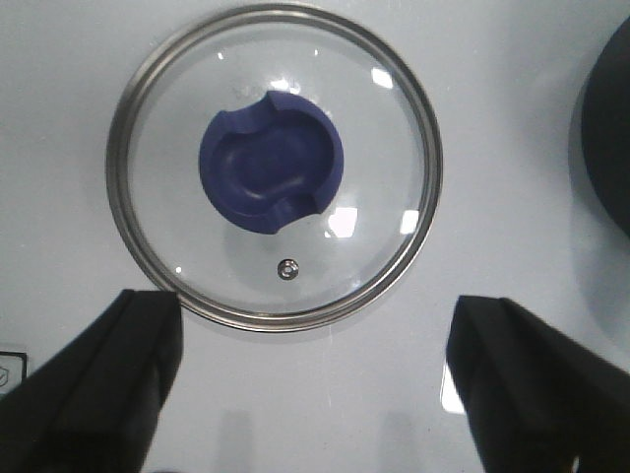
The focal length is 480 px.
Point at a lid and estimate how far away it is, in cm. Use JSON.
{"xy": [274, 155], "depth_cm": 21.3}
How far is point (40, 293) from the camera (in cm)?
26.3
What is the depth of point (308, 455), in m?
0.265
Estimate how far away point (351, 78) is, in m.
0.264
